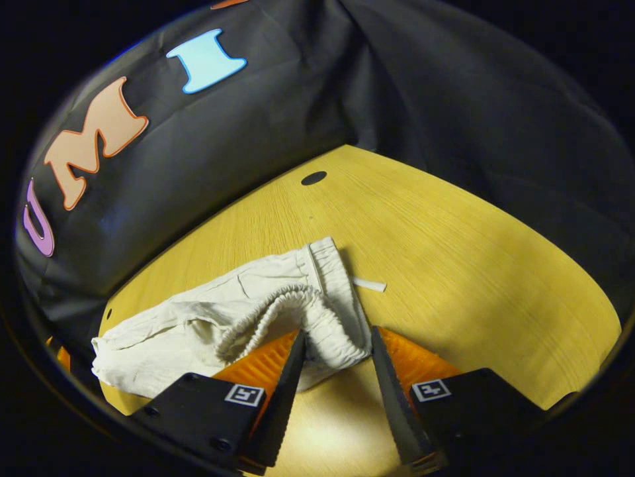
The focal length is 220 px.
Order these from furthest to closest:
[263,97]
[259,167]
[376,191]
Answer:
[259,167] → [263,97] → [376,191]

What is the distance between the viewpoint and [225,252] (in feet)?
1.054

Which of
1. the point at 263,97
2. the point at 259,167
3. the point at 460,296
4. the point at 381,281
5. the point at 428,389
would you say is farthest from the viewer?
the point at 259,167

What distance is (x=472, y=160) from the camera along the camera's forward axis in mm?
407

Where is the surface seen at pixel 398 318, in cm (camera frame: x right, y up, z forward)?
(5.8, -6.6, 13.6)

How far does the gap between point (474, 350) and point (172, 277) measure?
46.6 cm

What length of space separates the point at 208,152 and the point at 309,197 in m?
0.312

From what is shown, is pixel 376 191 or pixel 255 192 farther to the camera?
pixel 255 192

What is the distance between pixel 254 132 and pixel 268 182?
0.508ft

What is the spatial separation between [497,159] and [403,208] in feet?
1.216

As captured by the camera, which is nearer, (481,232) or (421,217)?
(481,232)

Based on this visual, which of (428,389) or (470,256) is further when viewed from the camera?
(470,256)

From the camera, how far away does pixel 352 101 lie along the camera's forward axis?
1.546ft

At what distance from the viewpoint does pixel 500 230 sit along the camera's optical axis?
0.475 ft

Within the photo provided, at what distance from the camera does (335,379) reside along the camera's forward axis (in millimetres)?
112

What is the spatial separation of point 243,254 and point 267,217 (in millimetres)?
94

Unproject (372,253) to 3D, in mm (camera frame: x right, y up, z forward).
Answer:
(52, -16, 196)

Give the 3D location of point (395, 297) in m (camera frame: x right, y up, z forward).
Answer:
(0.060, -0.052, 0.151)

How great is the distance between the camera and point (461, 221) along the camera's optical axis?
176 mm

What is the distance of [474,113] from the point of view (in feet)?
1.010

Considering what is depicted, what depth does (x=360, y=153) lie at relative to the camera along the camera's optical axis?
444 mm

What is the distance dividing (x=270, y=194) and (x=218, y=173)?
0.172 meters

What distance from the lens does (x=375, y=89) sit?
0.458m
